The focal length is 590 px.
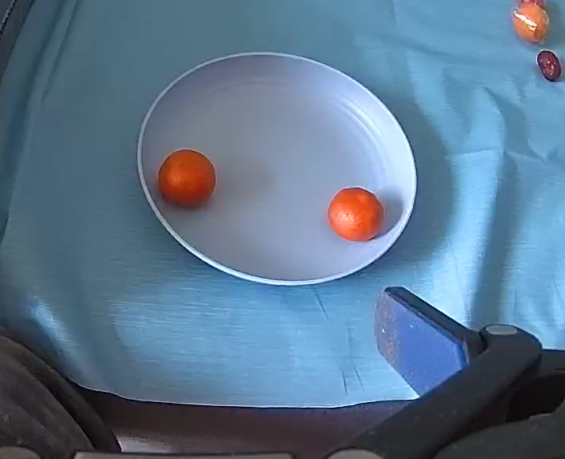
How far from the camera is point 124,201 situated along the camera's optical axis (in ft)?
1.266

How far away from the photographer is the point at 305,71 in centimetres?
45.4

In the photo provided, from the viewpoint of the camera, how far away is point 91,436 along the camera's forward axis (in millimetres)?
331

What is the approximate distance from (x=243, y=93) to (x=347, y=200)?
0.408 feet

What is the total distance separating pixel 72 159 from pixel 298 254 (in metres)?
0.168

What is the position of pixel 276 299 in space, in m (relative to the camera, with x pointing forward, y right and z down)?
(0.380, -0.003, 0.045)

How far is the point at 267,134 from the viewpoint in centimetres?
43.6

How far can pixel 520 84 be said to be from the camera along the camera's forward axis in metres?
0.520

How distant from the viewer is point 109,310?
1.162ft

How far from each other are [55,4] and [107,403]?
348 millimetres

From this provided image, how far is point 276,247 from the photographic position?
0.392 metres

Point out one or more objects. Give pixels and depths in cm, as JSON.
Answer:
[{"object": "blue cloth", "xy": [284, 1], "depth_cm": 52.6}]

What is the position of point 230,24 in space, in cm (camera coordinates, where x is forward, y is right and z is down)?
(49.7, -4.4, -18.0)

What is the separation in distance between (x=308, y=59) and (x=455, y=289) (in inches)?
8.22

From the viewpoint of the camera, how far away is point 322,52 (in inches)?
19.78

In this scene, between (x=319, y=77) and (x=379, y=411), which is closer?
(x=379, y=411)

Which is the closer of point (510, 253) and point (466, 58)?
point (510, 253)

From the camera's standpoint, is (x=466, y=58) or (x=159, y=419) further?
(x=466, y=58)
